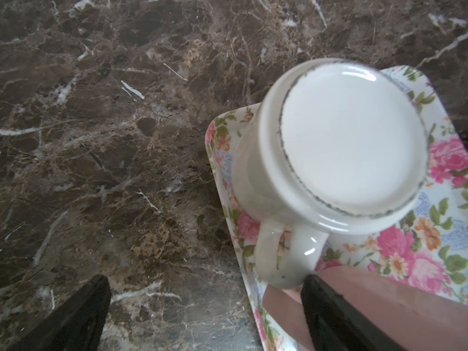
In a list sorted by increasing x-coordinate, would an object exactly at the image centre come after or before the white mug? before
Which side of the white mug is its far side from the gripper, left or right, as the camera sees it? right
